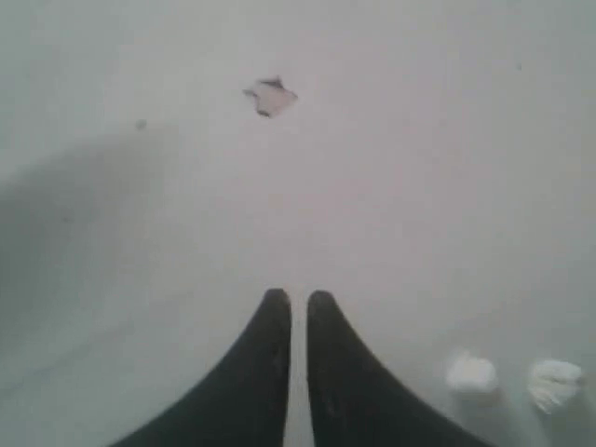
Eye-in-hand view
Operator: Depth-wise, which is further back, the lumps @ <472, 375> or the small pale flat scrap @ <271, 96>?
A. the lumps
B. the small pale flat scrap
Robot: B.
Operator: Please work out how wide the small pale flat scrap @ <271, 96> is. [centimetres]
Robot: 1.9 centimetres
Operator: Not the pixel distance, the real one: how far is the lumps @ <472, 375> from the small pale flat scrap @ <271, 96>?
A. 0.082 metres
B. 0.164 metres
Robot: B.
